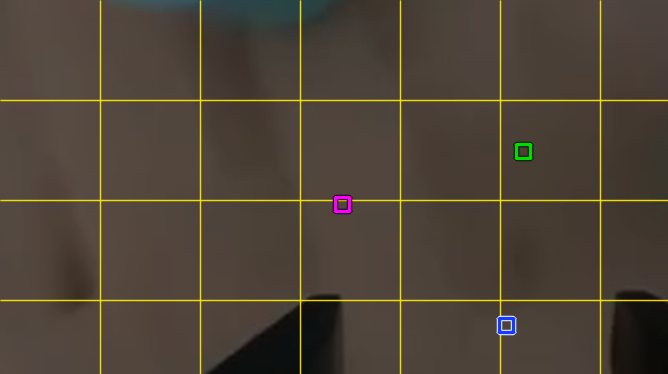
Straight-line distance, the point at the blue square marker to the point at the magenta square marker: 7.3 centimeters.
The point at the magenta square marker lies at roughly 29.8 centimeters from the camera.
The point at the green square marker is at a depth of 27.8 centimeters.
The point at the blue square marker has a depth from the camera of 28.4 centimeters.
